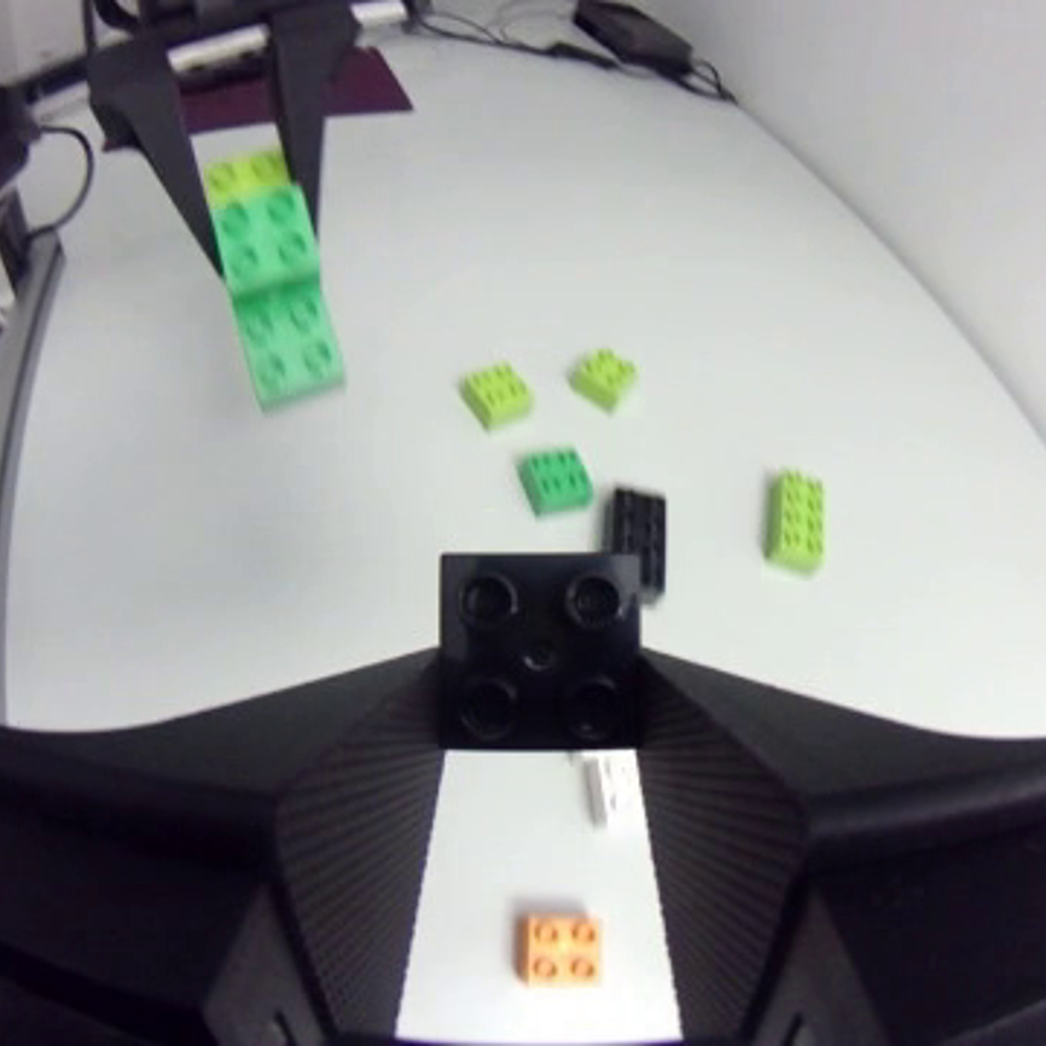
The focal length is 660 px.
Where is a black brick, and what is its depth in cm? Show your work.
Location: (550, 629)
Endpoints: (440, 652), (640, 652)
Apparent size = 640 - 440 = 200 px
True size ≈ 3.1 cm
Depth = focal length * true size / apparent size = 660 * 3.1 / 200 = 10.2 cm
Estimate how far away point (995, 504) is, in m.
0.474
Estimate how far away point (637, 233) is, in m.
0.566
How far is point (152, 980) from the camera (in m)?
0.023
